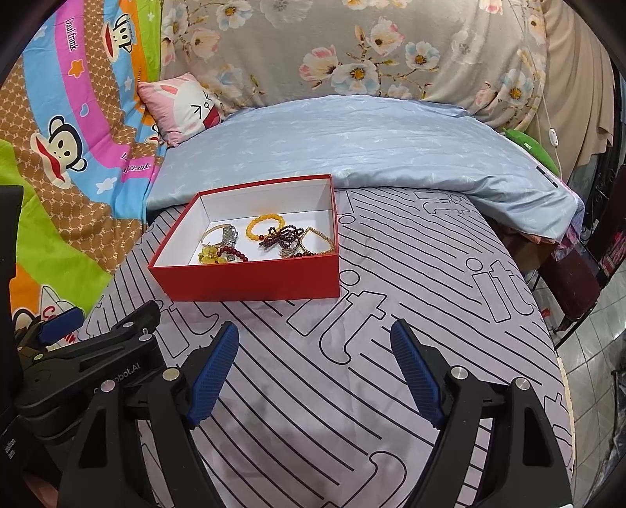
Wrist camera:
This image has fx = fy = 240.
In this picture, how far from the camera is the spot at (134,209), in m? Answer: Roughly 0.439 m.
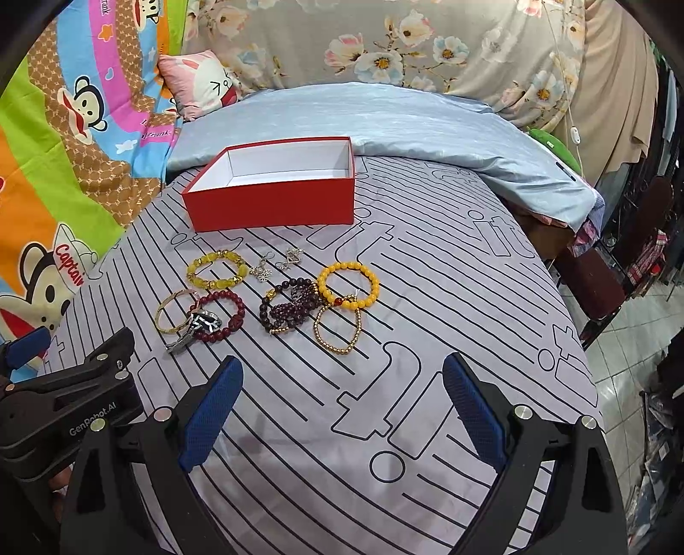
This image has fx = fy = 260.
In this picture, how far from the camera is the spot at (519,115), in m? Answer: Roughly 0.856 m.
